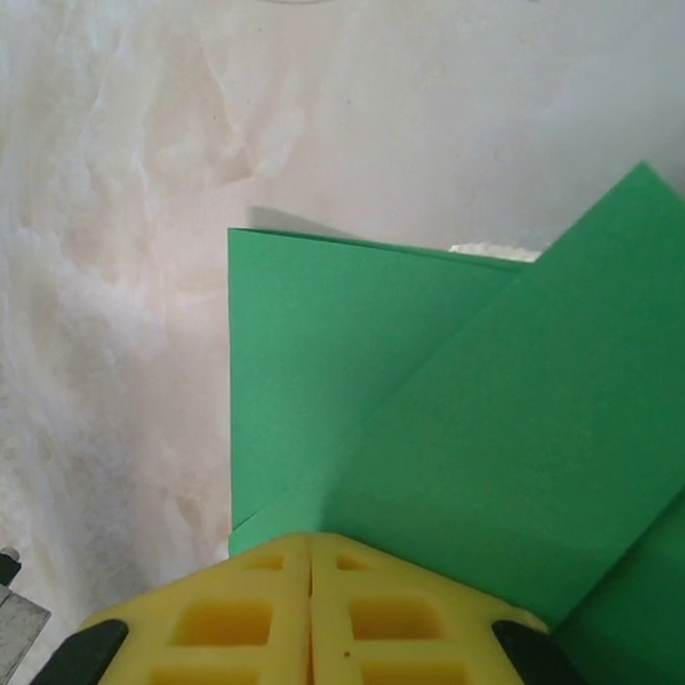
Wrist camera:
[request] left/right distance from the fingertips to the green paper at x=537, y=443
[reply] Estimate: 24 mm right.
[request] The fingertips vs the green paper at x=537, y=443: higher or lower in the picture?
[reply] In the picture, the fingertips appear lower than the green paper at x=537, y=443.
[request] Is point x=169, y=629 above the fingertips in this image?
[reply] No.
